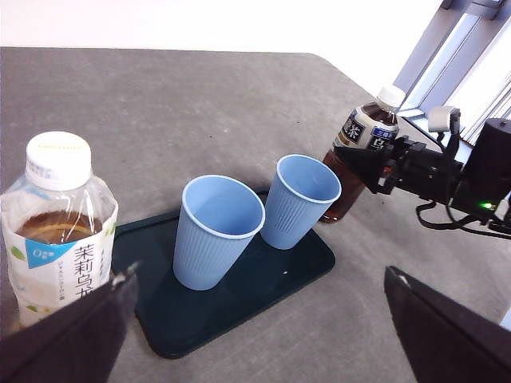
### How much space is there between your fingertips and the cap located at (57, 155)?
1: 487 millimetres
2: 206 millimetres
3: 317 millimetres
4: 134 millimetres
4

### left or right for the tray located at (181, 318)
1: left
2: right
1

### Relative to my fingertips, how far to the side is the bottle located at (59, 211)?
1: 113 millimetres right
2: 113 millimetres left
2

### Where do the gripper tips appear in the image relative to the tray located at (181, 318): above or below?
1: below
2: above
2

